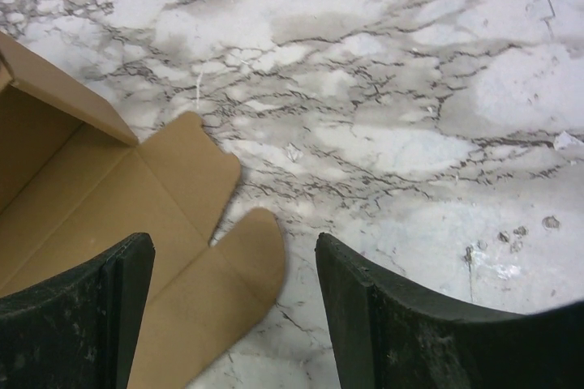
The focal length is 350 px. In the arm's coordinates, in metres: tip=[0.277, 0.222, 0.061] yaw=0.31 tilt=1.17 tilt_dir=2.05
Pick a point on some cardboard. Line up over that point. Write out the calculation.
Cardboard: pixel (34, 181)
Spot straight below the gripper: (266, 252)
Offset right in the picture ≈ -0.167 m
Offset up in the picture ≈ 0.056 m
Picture right, in the arm's axes = (cos(yaw), sin(yaw)) = (cos(0.31), sin(0.31)) = (0.952, 0.305)
Picture up, in the arm's axes = (-sin(yaw), cos(yaw)) = (-0.305, 0.952)
Move = offset right · picture right + offset up · picture up = -0.167 · (0.952, 0.305) + 0.056 · (-0.305, 0.952) = (-0.176, 0.002) m
Target = tip + move = (0.277, 0.222) + (-0.176, 0.002) = (0.101, 0.224) m
Distance to move = √((-0.176)² + 0.002²) = 0.176 m
Lined up before the move (within 0.02 m)? 0.176 ≥ 0.02, so no
